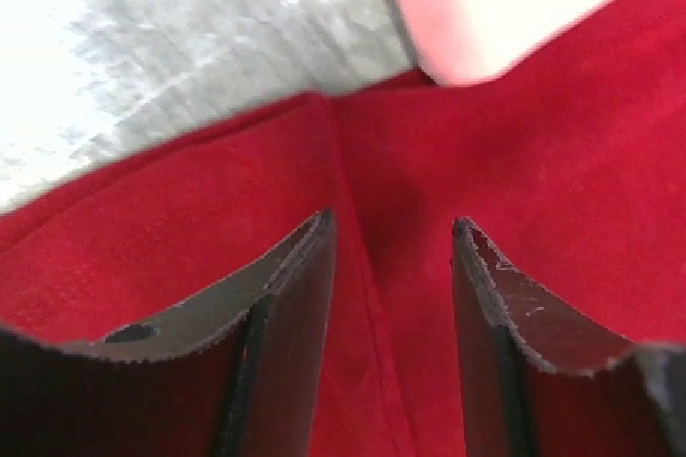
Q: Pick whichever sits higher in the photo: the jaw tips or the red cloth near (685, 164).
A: the red cloth near (685, 164)
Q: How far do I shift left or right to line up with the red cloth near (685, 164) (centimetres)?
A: 11.0 centimetres to the right
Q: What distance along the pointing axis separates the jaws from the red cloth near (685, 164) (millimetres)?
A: about 63 millimetres
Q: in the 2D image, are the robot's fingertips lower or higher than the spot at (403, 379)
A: higher
